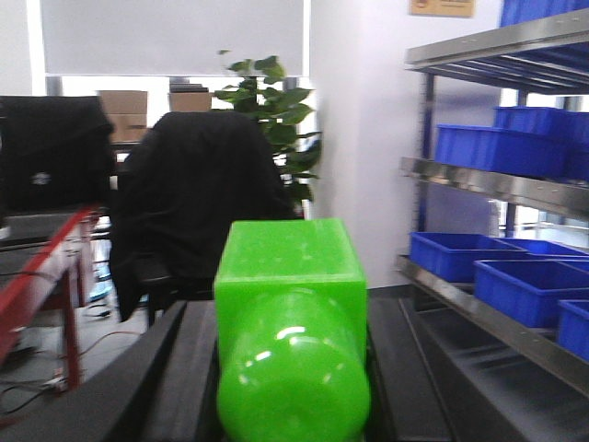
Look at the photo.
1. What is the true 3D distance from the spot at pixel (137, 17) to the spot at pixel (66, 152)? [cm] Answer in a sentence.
The Euclidean distance from the spot at pixel (137, 17) to the spot at pixel (66, 152) measures 138.3 centimetres.
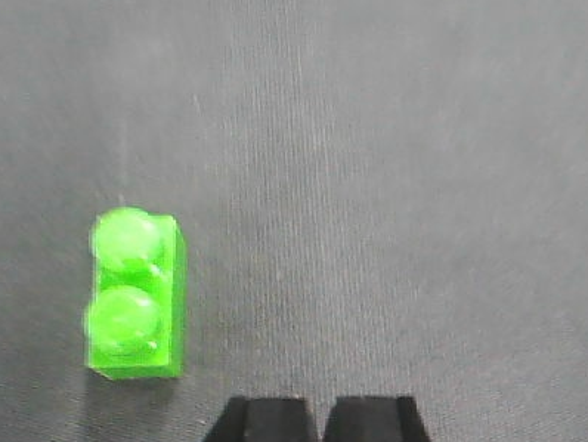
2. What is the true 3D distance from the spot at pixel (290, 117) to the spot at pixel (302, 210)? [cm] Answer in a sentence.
The Euclidean distance from the spot at pixel (290, 117) to the spot at pixel (302, 210) measures 4.8 centimetres.
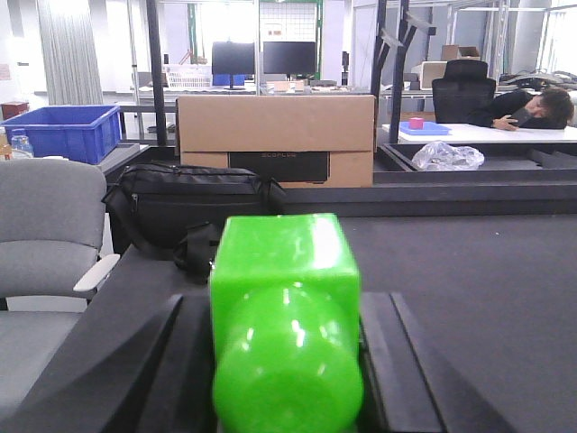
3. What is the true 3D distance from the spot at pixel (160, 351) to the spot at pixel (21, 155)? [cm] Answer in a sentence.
The Euclidean distance from the spot at pixel (160, 351) to the spot at pixel (21, 155) measures 148.6 centimetres.
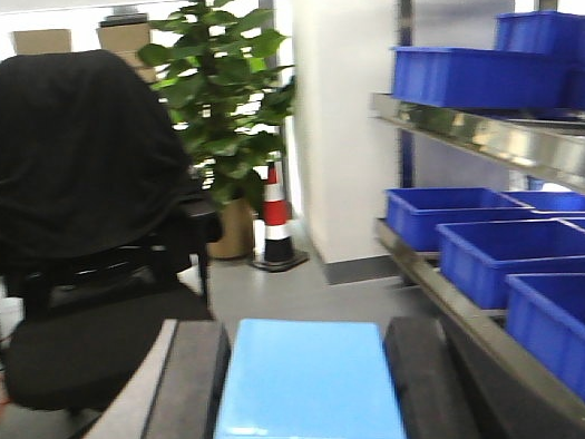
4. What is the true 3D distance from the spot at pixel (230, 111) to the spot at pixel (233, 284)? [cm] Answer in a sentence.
The Euclidean distance from the spot at pixel (230, 111) to the spot at pixel (233, 284) measures 84.9 centimetres.
